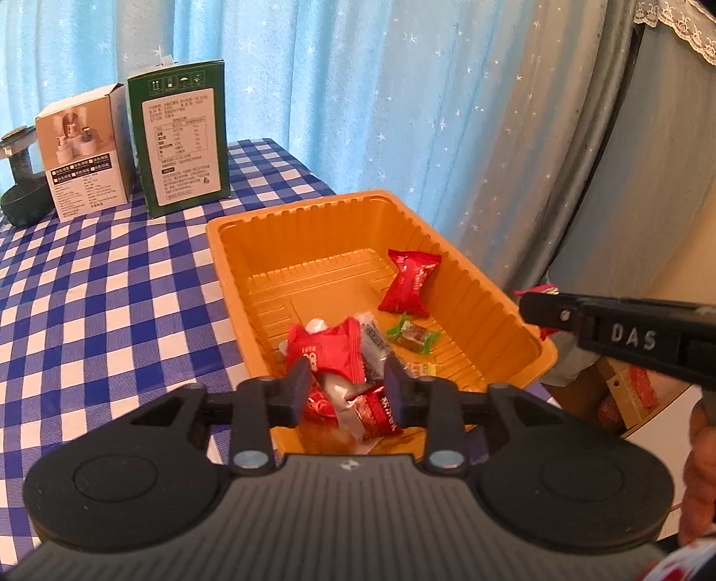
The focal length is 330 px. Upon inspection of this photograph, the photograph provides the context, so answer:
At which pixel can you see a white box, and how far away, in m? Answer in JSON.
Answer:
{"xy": [85, 151], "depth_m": 0.345}

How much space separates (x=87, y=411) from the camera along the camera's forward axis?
7.90 inches

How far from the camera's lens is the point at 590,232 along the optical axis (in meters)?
0.860

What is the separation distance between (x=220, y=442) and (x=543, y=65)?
111.2 cm

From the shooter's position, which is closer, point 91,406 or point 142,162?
point 91,406

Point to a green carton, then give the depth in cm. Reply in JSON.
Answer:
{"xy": [183, 138], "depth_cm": 36.1}

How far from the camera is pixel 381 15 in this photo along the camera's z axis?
549 mm

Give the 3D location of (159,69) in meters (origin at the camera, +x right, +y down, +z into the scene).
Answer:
(-0.223, -0.252, 0.287)

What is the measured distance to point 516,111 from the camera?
2.666 ft

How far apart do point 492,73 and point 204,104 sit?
2.487ft

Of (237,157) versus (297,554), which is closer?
(297,554)

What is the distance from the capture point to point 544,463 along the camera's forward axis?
52 millimetres

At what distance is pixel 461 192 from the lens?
3.290ft

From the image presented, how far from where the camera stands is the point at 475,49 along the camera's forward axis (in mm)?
647

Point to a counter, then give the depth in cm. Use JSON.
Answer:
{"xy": [90, 313], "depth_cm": 27.2}

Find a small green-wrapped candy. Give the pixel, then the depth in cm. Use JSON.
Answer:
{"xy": [413, 335], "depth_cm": 28.9}

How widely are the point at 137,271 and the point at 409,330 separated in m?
0.300

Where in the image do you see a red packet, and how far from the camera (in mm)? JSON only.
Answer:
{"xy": [410, 284], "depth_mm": 304}

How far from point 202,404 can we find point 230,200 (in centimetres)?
41.5

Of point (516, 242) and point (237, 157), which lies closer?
point (237, 157)

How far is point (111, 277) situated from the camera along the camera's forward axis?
0.311m

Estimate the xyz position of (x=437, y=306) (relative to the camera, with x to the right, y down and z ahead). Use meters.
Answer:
(0.088, 0.023, 0.320)

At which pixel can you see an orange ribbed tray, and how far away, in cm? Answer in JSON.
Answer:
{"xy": [251, 241], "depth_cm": 32.3}
